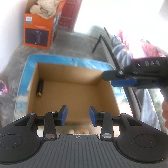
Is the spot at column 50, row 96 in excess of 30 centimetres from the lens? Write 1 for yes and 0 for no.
1

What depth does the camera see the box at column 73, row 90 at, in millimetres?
Roughly 460 millimetres

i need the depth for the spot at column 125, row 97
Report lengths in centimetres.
Roughly 56.1 centimetres

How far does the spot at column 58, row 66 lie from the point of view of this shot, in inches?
Roughly 14.7 inches

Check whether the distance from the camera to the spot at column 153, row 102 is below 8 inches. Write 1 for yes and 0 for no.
0

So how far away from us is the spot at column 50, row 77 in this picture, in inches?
Roughly 16.2 inches

